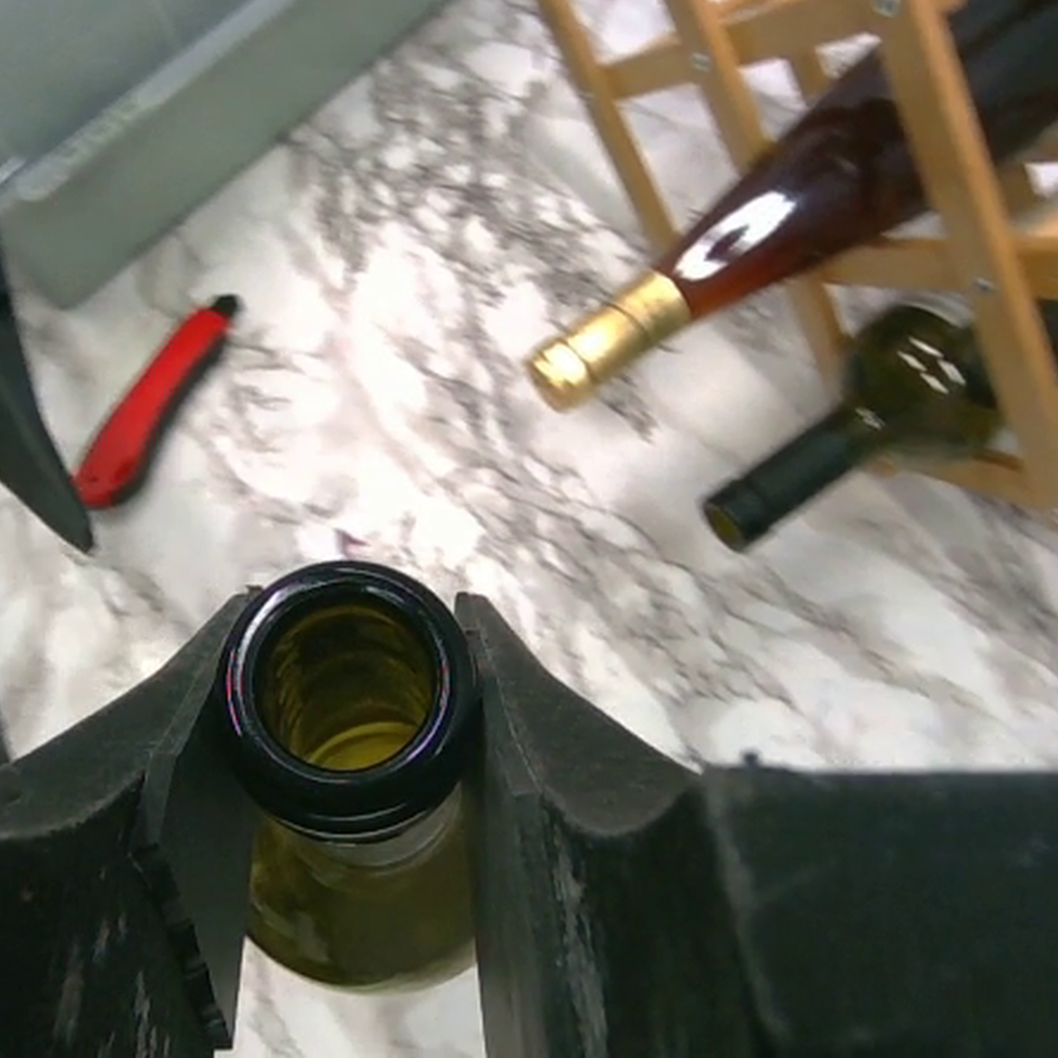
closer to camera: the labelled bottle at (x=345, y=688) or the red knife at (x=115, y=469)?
The labelled bottle is closer.
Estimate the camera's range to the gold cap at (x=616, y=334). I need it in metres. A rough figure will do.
Estimated at 0.37 m.
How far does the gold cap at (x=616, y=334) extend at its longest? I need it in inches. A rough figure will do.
It measures roughly 3 in.
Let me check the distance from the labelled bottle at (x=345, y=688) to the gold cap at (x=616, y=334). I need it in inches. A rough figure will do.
10 in
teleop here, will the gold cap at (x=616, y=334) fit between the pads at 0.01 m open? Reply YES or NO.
NO
